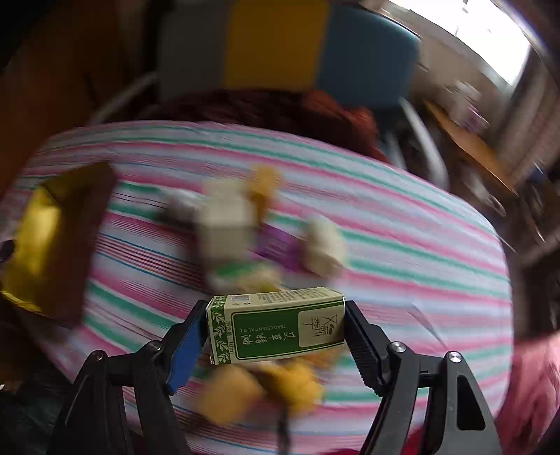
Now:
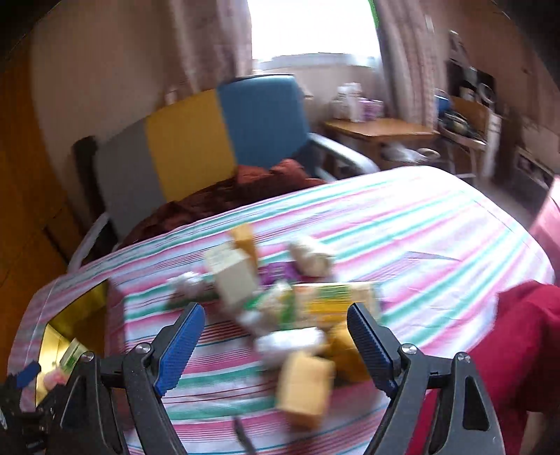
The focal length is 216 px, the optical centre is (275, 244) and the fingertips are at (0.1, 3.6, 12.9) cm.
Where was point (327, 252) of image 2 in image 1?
[339, 259]
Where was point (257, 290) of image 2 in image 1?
[242, 256]
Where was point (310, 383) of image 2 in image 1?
[229, 400]
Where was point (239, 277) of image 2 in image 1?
[230, 238]
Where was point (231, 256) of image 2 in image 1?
[233, 206]
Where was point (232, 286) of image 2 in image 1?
[219, 242]
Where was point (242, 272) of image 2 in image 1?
[235, 234]
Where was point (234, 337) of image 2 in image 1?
[196, 288]
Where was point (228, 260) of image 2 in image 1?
[226, 211]
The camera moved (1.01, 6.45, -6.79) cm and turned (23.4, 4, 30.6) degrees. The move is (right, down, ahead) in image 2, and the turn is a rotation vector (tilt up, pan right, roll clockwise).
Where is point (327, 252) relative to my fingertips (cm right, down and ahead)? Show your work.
Match in image 1: (339, 259)
Lens distortion: small
Without the rotation = (339, 259) rotated by (-23.4, -4, -30.6) degrees = (351, 315)
Parallax in y = 315 − 252 = 63 px
Pixels from centre = 315 − 244 = 71 px
Depth = (focal length × move down − pixels from centre × move ahead) / parallax = (216 × 6.45 − 71 × (-6.79)) / 63 = (1393.2 − (-482.09)) / 63 = 1875.29 / 63 = 29.8 cm
Right of the camera ≈ 7.3 cm
Down from the camera ≈ 1.1 cm
Offset = (right, down, depth) − fingertips = (7.3, 1.1, 29.8) − (0.1, 3.6, 12.9) = (7.2, -2.5, 16.9) cm
Between the fingers? no
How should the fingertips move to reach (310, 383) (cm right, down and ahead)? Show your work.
Match in image 1: (229, 400)
Lens distortion: too large to triangulate
Depth ≈ 14.7 cm
Right of the camera ≈ 2.9 cm
Down from the camera ≈ 11.2 cm
Offset = (right, down, depth) − fingertips = (2.9, 11.2, 14.7) − (0.1, 3.6, 12.9) = (2.8, 7.6, 1.8) cm
Between the fingers? no
